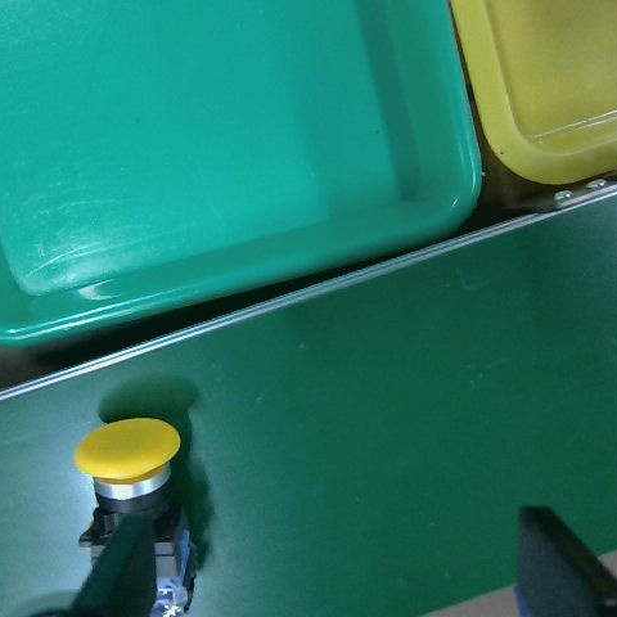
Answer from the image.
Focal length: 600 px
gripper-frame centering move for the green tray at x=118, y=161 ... Left by 3.7 inches; up by 4.5 inches.
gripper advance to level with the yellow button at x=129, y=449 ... 2.6 inches.
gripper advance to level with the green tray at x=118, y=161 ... 5.7 inches.
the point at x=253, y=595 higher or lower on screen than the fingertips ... Lower.
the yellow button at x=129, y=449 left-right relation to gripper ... Left.
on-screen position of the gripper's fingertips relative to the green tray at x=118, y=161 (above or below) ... Below.
